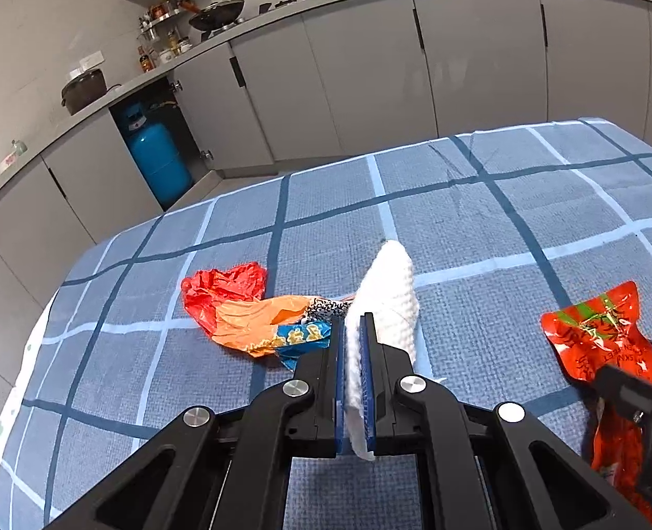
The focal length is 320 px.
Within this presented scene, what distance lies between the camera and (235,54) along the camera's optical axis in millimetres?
1147

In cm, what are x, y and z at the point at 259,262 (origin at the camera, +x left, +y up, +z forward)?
(6.0, 0.2, 28.5)

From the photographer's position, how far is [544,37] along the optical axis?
63.6 cm

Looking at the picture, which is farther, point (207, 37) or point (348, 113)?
point (207, 37)

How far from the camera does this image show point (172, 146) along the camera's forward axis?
1563 millimetres

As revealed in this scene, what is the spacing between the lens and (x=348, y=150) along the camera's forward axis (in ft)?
4.332

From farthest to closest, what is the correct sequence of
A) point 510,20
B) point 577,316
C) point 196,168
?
point 196,168
point 510,20
point 577,316

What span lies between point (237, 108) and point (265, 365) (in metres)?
1.469

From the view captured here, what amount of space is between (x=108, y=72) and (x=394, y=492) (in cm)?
228.5

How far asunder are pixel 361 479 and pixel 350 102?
1.258m

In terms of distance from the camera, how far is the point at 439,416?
0.218ft

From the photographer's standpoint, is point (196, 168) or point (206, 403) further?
point (196, 168)

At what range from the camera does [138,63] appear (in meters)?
1.538

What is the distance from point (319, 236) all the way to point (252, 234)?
79 mm

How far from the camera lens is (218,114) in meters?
1.434

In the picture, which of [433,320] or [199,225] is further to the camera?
[199,225]

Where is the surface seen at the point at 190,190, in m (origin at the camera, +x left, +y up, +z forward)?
(0.774, 0.410, 1.669)

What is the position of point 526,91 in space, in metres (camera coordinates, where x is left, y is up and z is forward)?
(-0.672, 0.582, 0.806)

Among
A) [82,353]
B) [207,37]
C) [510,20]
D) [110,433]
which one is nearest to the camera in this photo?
[110,433]

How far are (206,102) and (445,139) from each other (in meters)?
1.466

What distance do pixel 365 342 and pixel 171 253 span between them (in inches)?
12.32

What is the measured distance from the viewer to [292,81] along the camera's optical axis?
116.0 centimetres

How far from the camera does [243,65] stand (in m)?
1.178
